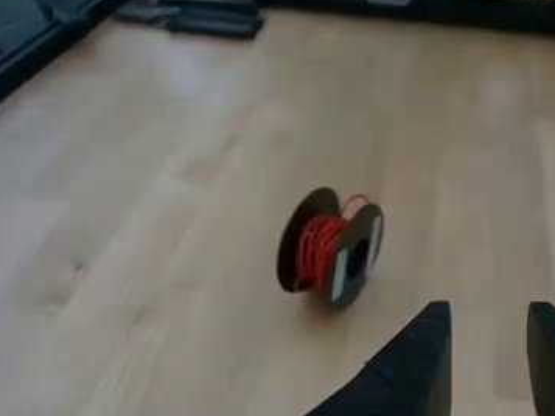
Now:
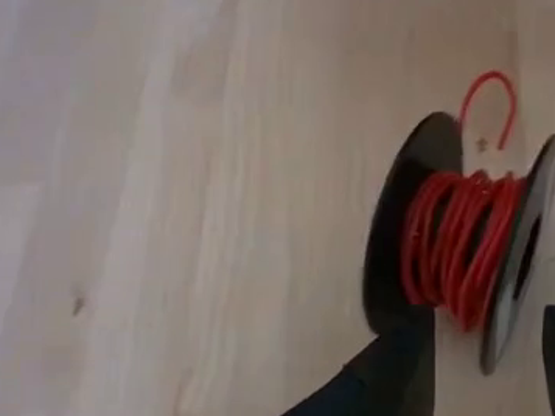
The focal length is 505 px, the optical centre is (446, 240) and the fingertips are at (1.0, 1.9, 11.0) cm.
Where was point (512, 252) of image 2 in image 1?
[343, 251]
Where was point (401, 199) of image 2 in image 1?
[301, 223]
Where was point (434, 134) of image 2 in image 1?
[322, 199]
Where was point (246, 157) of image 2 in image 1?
[216, 215]
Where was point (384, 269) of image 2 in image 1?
[287, 255]
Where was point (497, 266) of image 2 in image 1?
[337, 256]
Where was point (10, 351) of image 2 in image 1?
[13, 285]
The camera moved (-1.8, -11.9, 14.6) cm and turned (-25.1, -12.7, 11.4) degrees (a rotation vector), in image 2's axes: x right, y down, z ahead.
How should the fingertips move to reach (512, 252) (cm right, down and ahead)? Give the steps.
Match in image 1: (343, 251)
Lens distortion: small
With the camera's turn undone = (343, 251) rotated by (25.1, 12.7, -11.4) degrees = (435, 31)
Disparity in y = 31 - 252 = -221 px
Pixels from centre = 31 - 240 = -209 px
Depth = (focal length · move down - pixels from centre · move ahead) / disparity = (505 · (-11.9) - (-209) · 14.6) / (-221) = (-6009.5 - (-3051.4)) / (-221) = -2958.1 / (-221) = 13.4 cm
Right of the camera = (x - centre x) · depth / focal length = (512 - 446) · 13.4 / 505 = 1.8 cm
Down from the camera = (y - centre y) · depth / focal length = (252 - 240) · 13.4 / 505 = 0.3 cm
From the fingertips = (right, down, depth) - fingertips = (1.8, 0.3, 13.4) - (1.0, 1.9, 11.0) = (0.8, -1.6, 2.4) cm
Is that point where the fingertips would close? no
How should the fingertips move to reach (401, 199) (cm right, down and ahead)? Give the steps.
Match in image 1: (301, 223)
Lens distortion: small
With the camera's turn undone = (301, 223) rotated by (25.1, 12.7, -11.4) degrees = (385, 10)
Disparity in y = 10 - 199 = -189 px
Pixels from centre = 10 - 240 = -230 px
Depth = (focal length · move down - pixels from centre · move ahead) / disparity = (505 · (-11.9) - (-230) · 14.6) / (-189) = (-6009.5 - (-3358)) / (-189) = -2651.5 / (-189) = 14.0 cm
Right of the camera = (x - centre x) · depth / focal length = (401 - 446) · 14.0 / 505 = -1.2 cm
Down from the camera = (y - centre y) · depth / focal length = (199 - 240) · 14.0 / 505 = -1.1 cm
From the fingertips = (right, down, depth) - fingertips = (-1.2, -1.1, 14.0) - (1.0, 1.9, 11.0) = (-2.2, -3.0, 3.0) cm
Is that point where the fingertips would close? no
